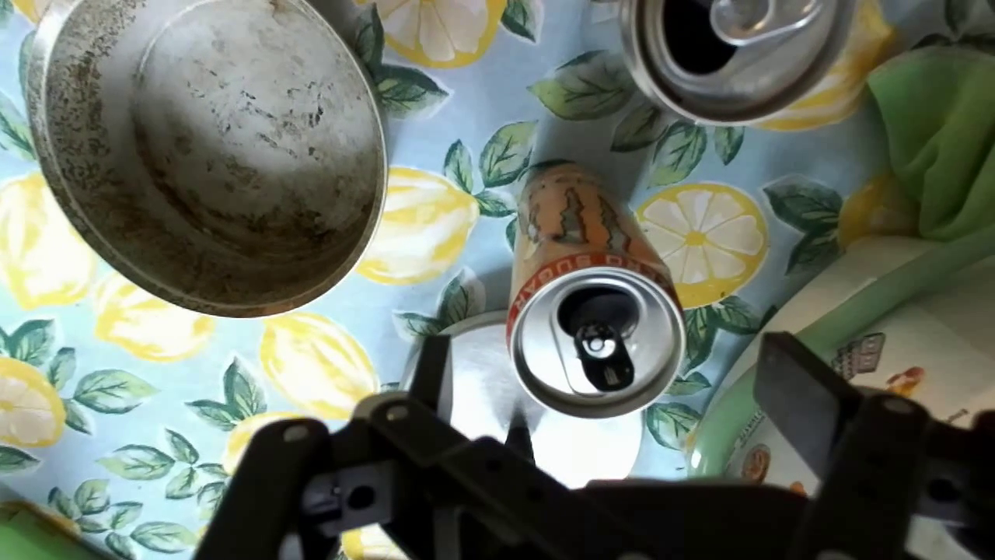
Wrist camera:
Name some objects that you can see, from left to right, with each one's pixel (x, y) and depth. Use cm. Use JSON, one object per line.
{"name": "round metal pan", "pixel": [224, 157], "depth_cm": 31.3}
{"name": "silver soda can", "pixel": [595, 329], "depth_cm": 17.5}
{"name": "green object", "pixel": [716, 435], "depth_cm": 27.2}
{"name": "silver soda can", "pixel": [716, 61], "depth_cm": 14.3}
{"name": "green cloth", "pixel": [937, 104], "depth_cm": 27.2}

